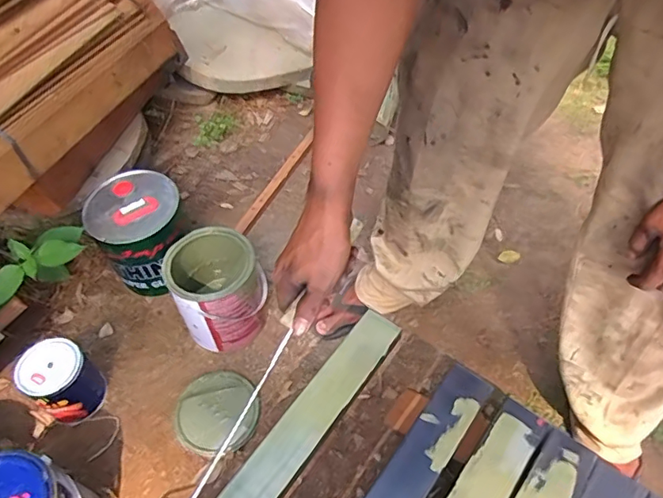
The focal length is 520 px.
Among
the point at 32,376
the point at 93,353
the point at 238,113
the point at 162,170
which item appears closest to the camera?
the point at 32,376

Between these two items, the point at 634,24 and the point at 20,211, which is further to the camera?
the point at 20,211

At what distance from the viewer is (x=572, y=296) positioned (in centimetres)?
75.3

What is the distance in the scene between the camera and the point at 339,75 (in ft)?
1.495

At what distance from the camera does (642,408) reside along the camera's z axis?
773 millimetres

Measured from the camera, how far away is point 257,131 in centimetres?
143.9

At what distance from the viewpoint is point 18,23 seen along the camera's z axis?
1.011 metres

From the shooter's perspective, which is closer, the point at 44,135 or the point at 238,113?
the point at 44,135

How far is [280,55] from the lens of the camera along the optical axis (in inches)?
59.51

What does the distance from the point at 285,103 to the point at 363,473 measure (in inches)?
40.93

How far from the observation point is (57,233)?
1.002m

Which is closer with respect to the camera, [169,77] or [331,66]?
[331,66]

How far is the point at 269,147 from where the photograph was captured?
1402 mm

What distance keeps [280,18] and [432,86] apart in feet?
3.583

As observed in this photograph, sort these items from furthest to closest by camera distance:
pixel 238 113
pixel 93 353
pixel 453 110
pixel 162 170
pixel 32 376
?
pixel 238 113
pixel 162 170
pixel 93 353
pixel 32 376
pixel 453 110

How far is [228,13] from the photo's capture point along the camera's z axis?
1581mm

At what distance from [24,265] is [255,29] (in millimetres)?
969

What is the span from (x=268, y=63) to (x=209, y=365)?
90.1cm

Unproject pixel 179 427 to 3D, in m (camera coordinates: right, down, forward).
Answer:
(-0.274, 0.320, 0.931)

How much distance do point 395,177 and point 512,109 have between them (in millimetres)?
194

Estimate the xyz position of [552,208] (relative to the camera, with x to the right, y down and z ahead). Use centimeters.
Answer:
(53.8, -9.9, 125.8)

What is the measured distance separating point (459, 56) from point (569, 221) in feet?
2.489

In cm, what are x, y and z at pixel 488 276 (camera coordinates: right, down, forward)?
(34.1, 5.9, 112.4)
